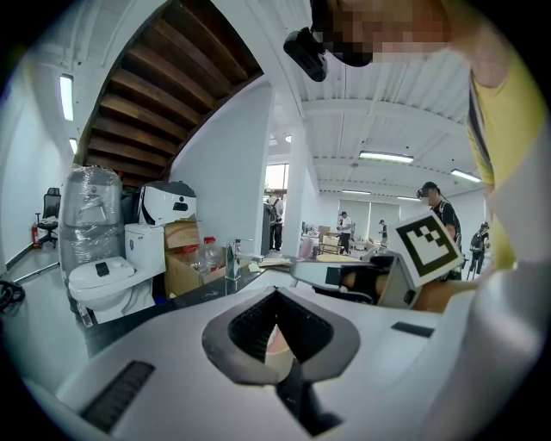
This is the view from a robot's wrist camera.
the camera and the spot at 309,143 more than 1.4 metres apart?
Yes
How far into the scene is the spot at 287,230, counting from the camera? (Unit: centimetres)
In this image, the depth of the spot at 287,230 is roughly 197.3 centimetres.
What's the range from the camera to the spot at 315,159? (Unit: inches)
Seen from the camera, the spot at 315,159 lies at a depth of 132.2 inches.
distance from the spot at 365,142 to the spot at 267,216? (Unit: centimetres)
A straight line from the spot at 365,142 to the spot at 267,216 would be 264.9 centimetres long.
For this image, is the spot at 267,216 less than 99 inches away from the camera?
Yes
